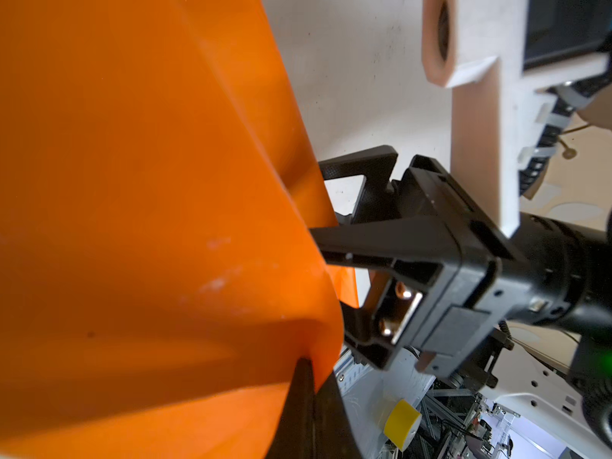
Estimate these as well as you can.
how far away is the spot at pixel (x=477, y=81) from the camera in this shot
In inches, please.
The camera is 3.5 inches from the spot at pixel (x=477, y=81).
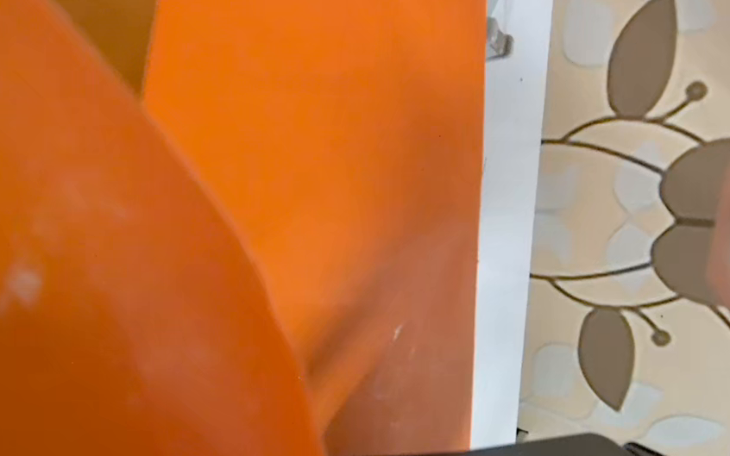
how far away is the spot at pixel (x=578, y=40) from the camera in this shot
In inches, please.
The camera is 24.7 inches from the spot at pixel (x=578, y=40).
